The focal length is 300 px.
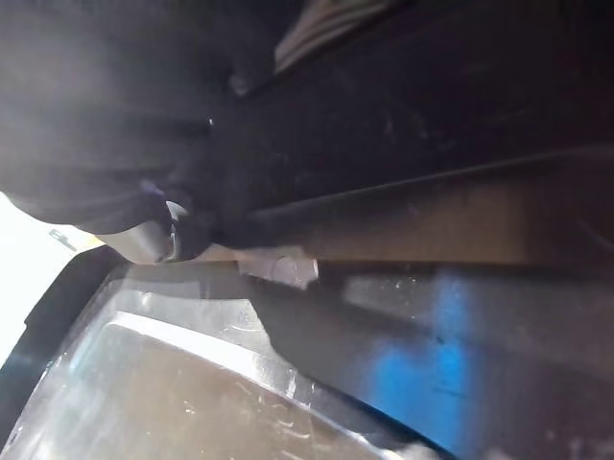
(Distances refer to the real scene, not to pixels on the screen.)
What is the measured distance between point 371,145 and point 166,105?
61 mm

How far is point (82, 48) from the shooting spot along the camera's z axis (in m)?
0.070

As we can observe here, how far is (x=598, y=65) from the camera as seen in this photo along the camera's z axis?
0.240 feet

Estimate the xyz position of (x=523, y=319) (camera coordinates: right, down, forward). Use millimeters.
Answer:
(43, 14, 57)

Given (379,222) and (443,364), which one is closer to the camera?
(443,364)

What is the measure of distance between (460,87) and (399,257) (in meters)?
0.041

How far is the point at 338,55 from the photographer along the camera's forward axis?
0.081 metres

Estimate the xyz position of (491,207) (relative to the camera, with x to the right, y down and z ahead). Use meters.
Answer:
(0.044, -0.008, 0.067)

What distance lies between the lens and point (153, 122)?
0.292 feet

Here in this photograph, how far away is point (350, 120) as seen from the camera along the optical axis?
100mm

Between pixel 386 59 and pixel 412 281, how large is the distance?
57 millimetres

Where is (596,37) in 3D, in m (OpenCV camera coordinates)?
(0.076, -0.052, 0.073)

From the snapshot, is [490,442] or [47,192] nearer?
[490,442]

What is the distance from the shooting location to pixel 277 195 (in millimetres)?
115

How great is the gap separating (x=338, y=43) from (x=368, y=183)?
38 mm

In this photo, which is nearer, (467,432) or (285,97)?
(467,432)

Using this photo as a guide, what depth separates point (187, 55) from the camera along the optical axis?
7.8cm

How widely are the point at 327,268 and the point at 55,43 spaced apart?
0.278 feet

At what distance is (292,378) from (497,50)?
9.7 cm

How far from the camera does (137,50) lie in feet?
0.241

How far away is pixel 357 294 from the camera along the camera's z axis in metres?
0.079
